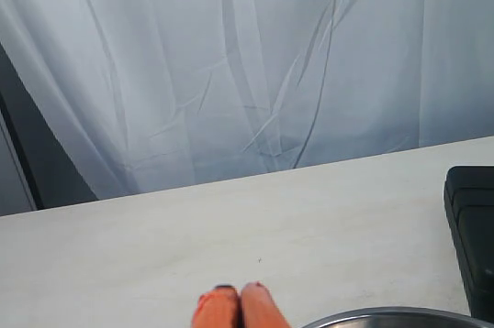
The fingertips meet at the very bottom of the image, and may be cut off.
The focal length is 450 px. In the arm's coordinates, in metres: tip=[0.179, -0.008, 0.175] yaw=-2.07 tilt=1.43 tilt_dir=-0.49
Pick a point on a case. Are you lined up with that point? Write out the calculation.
Case: pixel (490, 239)
Spot straight below the gripper: below the picture
Gap right in the picture ≈ 0.206 m
Gap up in the picture ≈ 0.235 m
Picture right, in the arm's axes = (cos(yaw), sin(yaw)) = (cos(-2.07), sin(-2.07)) = (-0.479, -0.878)
Picture up, in the arm's axes = (-sin(yaw), cos(yaw)) = (0.878, -0.479)
Move = gap right × picture right + gap up × picture up = 0.206 × (-0.479, -0.878) + 0.235 × (0.878, -0.479) = (0.108, -0.293) m
New position = tip + move = (0.179, -0.008) + (0.108, -0.293) = (0.287, -0.301) m
Distance to move = √(0.108² + (-0.293)²) = 0.312 m
Lined up (within 0.02 m)? 0.312 ≥ 0.02, so no
